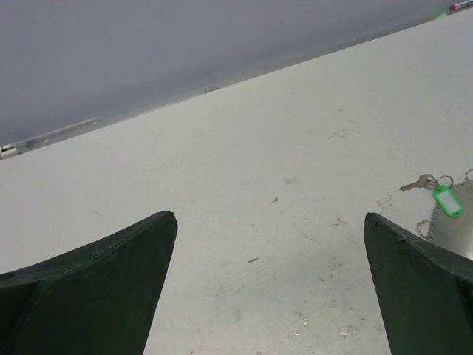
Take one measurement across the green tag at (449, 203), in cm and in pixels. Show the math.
True size ≈ 4.8 cm
Endpoints: (436, 186), (459, 216)
Size in pixels = √((459 - 436)² + (216 - 186)²) = 38 px
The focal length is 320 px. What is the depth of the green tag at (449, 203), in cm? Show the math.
Distance from the camera = focal length · true size / size in pixels = 320 · 4.8 / 38 = 40.4 cm
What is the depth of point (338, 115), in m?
0.545
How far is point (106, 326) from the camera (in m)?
0.092
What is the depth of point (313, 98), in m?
0.578
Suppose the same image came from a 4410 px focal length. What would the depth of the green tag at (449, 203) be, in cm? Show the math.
Distance from the camera = focal length · true size / size in pixels = 4410 · 4.8 / 38 = 557.1 cm
